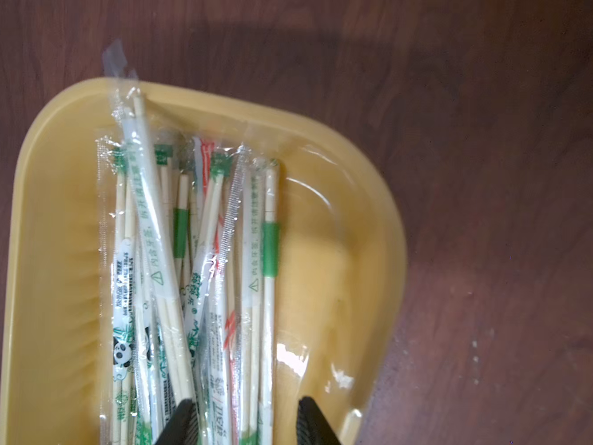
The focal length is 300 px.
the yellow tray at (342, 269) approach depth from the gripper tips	7.5 centimeters
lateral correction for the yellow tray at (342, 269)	right
